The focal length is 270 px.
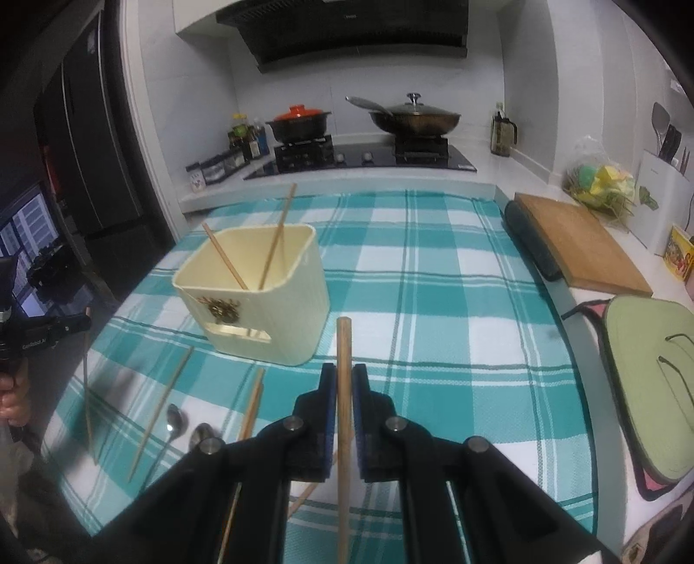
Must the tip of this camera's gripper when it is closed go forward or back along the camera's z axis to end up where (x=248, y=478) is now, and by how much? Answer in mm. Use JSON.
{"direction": "back", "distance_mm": 76}

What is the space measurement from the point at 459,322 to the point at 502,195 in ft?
1.357

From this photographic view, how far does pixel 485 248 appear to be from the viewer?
17.80 inches

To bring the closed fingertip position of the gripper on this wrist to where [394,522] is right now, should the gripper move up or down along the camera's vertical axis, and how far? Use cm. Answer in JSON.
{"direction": "down", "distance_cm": 16.2}

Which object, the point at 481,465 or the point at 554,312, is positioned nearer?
the point at 481,465

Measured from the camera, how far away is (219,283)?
13.94 inches

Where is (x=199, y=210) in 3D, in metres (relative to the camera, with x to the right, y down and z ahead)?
(-0.511, -0.322, 0.822)

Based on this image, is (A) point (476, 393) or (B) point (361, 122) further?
(B) point (361, 122)

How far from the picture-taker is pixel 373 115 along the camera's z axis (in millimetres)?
743

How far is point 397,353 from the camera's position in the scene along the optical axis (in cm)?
31.5

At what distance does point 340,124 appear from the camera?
103.6cm

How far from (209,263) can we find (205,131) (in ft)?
2.994

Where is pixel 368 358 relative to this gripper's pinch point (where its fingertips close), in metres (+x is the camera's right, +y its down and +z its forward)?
(0.031, 0.033, 0.187)

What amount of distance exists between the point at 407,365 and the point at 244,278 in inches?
10.34

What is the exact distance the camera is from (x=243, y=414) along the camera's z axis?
0.274 metres

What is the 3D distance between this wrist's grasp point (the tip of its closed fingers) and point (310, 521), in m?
0.178

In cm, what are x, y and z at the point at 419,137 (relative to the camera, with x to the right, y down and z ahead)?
(25.5, -53.7, 73.7)

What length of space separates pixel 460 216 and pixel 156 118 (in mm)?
1005

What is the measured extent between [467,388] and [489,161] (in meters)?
0.848

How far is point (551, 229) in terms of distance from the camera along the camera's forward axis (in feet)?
1.127

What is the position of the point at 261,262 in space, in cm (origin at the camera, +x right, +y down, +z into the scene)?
(-11.5, -5.4, 36.8)

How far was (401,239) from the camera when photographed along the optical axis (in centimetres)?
50.2

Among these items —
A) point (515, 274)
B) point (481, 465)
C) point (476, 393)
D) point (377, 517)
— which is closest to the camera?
point (481, 465)

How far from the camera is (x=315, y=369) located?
31.3 centimetres

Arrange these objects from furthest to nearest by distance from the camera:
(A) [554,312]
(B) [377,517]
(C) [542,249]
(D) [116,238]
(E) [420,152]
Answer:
(D) [116,238] → (E) [420,152] → (C) [542,249] → (A) [554,312] → (B) [377,517]

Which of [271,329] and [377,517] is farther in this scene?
[271,329]

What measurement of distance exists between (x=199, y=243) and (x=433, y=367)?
626 millimetres
